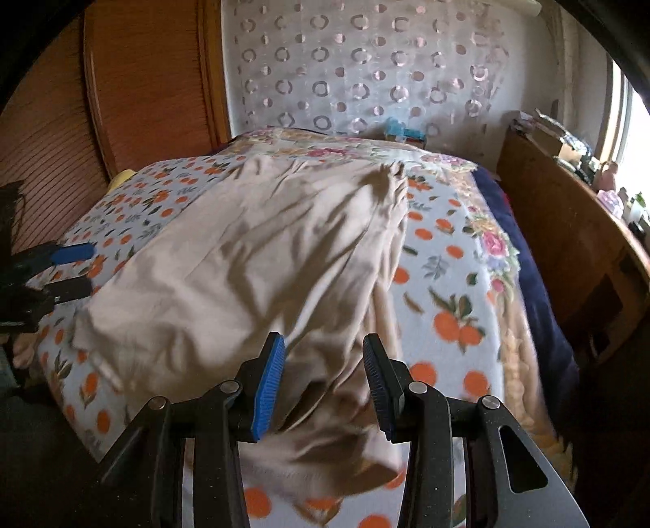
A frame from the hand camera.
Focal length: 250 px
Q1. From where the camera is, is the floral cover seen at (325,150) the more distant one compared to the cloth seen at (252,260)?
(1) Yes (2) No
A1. (1) Yes

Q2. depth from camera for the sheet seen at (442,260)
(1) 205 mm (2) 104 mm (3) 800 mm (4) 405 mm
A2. (1) 205 mm

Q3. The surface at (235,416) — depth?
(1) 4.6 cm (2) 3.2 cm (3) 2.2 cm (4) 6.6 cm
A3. (4) 6.6 cm

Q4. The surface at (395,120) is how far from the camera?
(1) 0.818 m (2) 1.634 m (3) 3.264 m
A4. (2) 1.634 m

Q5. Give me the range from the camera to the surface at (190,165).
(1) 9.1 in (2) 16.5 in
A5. (2) 16.5 in

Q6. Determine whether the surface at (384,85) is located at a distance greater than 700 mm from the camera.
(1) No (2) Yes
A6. (2) Yes

